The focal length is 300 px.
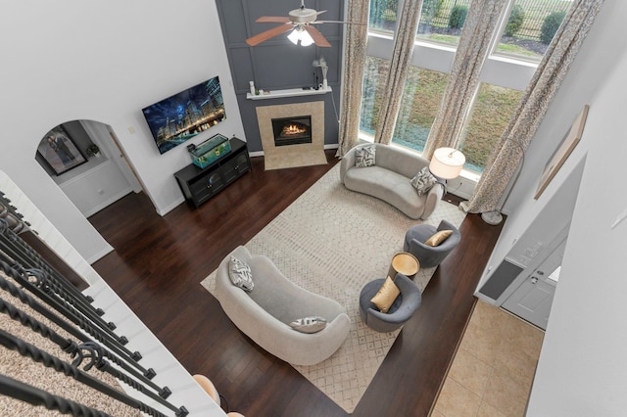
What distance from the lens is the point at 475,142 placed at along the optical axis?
18.9 feet

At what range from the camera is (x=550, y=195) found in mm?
3369

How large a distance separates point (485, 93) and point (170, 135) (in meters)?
5.58

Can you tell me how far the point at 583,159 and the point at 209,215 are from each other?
5.67 metres

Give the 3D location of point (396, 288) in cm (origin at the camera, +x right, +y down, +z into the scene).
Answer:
(111, 107, 408)

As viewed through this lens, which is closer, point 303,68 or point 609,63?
point 609,63

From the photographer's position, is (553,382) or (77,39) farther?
(77,39)

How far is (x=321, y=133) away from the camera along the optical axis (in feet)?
23.9

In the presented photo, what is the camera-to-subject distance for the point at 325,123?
7.26 meters

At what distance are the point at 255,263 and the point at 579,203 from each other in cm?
374

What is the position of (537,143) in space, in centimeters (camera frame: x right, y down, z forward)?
(357, -104, 486)

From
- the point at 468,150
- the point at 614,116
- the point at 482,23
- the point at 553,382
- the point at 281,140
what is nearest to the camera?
the point at 553,382

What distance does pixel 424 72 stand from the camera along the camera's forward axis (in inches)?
222

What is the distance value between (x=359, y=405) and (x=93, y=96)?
5620mm

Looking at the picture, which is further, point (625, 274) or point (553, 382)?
point (553, 382)

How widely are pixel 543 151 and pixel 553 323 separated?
4.26m

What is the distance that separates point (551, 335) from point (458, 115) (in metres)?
4.55

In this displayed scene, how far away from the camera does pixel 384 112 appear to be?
6297 millimetres

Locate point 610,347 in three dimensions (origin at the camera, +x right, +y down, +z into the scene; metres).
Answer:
(1.03, 0.48, 1.05)

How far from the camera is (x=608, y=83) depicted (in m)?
3.38

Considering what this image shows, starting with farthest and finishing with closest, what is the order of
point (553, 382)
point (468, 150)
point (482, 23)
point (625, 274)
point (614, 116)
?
point (468, 150) → point (482, 23) → point (614, 116) → point (553, 382) → point (625, 274)

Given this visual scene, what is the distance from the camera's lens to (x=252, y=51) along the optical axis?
602 cm

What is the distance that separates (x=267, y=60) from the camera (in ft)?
20.3
